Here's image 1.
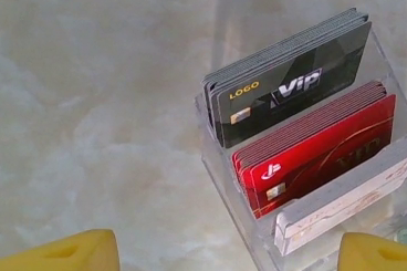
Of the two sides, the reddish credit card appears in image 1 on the right.
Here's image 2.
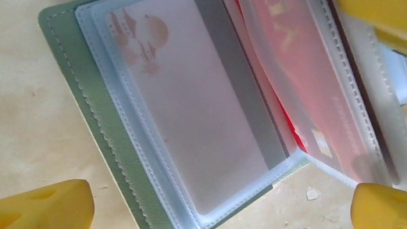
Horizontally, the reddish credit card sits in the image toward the right.
